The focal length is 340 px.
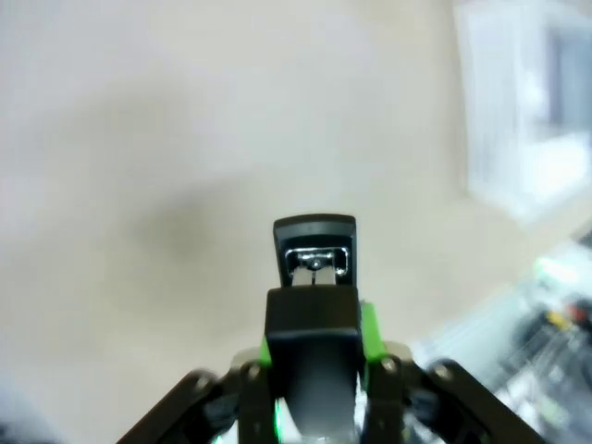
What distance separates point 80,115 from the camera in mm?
176

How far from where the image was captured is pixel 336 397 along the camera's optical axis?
11.5cm

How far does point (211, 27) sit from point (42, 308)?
0.24m

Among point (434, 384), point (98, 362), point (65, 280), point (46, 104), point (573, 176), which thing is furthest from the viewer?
point (573, 176)

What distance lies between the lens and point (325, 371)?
0.11 metres

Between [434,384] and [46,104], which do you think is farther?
[46,104]

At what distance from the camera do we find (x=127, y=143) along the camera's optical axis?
19.6cm

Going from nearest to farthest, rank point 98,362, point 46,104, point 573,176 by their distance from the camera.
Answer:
point 46,104 → point 98,362 → point 573,176

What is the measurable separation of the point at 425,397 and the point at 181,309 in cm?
20.4

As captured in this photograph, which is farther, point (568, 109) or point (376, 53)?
point (568, 109)

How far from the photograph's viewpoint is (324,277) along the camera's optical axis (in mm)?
127

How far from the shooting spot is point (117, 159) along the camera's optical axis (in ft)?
0.64

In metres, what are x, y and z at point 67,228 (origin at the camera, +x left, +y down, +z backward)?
(0.159, 0.001, -0.196)

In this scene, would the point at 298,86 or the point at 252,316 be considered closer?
the point at 298,86

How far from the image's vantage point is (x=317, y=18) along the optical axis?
21.1 centimetres

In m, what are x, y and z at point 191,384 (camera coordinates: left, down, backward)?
(0.033, 0.050, -0.095)

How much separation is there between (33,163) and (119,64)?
0.09 meters

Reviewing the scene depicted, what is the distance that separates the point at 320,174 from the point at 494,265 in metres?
0.30

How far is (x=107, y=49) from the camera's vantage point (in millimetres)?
169

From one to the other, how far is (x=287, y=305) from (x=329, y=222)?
36 millimetres

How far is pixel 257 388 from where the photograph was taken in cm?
9.3

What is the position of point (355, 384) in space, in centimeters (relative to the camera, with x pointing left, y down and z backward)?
(-2.1, 5.7, -11.1)

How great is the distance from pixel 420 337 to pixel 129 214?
0.35m
